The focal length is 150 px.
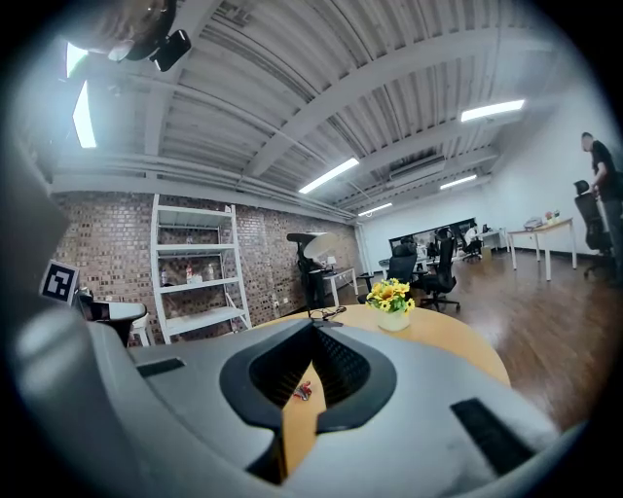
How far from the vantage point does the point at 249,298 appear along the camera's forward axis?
2.26 meters

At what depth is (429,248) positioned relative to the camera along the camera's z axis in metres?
4.13

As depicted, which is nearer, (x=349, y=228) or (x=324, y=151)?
(x=324, y=151)

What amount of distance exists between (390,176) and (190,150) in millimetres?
3976

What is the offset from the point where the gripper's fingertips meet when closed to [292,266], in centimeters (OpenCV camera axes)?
(-44.6, 39.9, 304.6)

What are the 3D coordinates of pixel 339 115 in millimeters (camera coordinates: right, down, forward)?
(362, -1816, 1623)

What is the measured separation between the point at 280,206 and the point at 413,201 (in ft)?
13.35

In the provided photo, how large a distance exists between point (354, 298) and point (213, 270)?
2.88 metres

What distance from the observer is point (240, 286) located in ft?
5.45

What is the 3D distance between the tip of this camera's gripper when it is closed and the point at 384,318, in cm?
48.9

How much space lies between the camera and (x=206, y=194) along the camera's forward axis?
204.5cm

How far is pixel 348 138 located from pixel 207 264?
2993mm

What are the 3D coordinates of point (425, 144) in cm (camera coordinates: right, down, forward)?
(198.2, -178.1, 188.4)

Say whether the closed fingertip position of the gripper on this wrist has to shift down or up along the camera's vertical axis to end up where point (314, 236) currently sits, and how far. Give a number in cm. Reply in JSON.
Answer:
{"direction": "up", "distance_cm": 8.3}

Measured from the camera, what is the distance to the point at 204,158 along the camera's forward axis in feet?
6.01

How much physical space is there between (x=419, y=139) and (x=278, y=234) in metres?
3.27

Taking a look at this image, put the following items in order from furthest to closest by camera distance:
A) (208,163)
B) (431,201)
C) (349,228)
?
(349,228) → (431,201) → (208,163)

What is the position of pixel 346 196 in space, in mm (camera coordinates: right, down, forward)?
(1039, -1538, 4451)

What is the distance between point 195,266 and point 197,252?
254 millimetres

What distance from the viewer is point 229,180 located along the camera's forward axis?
6.664ft

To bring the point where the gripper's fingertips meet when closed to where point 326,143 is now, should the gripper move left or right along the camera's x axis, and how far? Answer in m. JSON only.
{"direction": "right", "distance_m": 0.231}

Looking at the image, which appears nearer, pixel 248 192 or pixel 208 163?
pixel 208 163

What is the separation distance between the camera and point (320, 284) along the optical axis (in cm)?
263.0

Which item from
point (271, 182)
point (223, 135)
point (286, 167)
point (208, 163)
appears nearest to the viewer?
point (223, 135)

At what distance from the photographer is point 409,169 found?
2758mm

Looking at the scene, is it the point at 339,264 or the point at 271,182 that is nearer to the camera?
the point at 271,182

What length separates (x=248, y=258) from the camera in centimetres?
242.9
